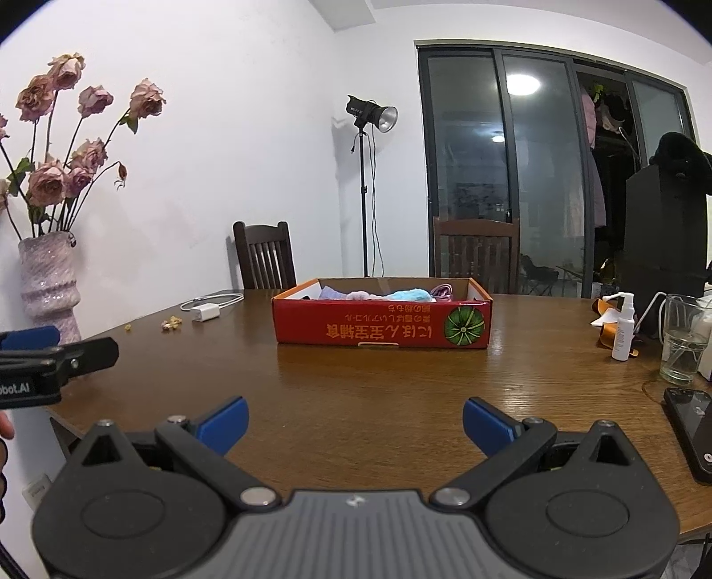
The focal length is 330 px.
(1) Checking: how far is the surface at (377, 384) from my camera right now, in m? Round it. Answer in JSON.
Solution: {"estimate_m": 0.4}
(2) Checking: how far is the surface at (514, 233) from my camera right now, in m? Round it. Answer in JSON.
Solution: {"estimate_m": 1.3}
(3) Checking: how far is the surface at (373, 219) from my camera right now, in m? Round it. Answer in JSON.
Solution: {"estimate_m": 2.1}
